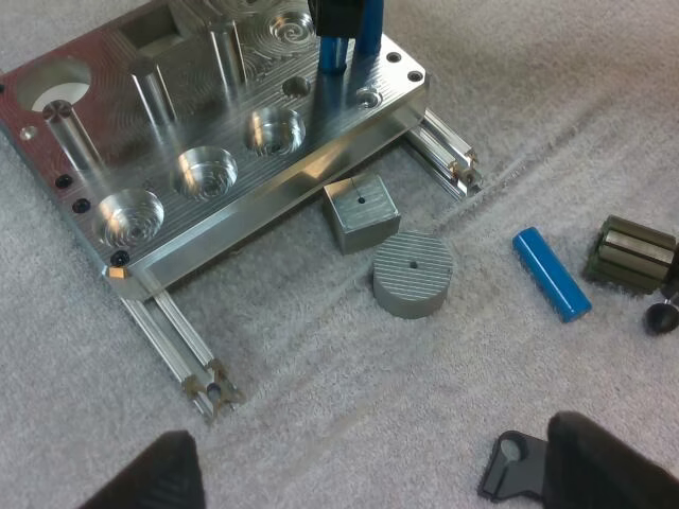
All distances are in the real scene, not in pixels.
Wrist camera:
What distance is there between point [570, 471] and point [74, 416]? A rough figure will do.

14 inches

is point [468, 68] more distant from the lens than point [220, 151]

Yep

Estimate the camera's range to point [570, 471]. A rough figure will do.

4 inches

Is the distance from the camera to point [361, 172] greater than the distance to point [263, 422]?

Yep

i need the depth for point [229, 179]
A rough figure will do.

16 inches

